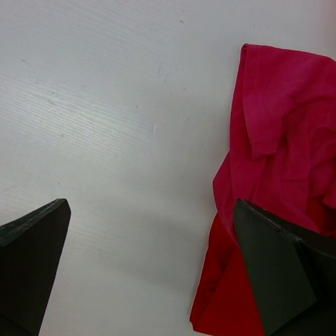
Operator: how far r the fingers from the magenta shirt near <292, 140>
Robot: Roughly 19.4 cm
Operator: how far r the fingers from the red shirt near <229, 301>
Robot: Roughly 19.1 cm
